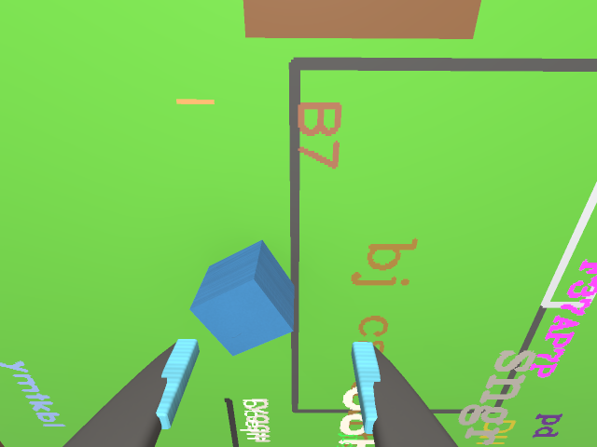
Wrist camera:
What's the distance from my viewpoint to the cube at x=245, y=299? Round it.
approximately 0.11 m

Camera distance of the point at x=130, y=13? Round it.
approximately 0.09 m

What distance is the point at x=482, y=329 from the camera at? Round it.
approximately 0.15 m

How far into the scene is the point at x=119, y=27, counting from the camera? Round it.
approximately 0.09 m

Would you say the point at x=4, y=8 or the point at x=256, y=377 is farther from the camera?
the point at x=256, y=377

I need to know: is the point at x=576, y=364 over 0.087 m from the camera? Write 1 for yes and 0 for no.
1

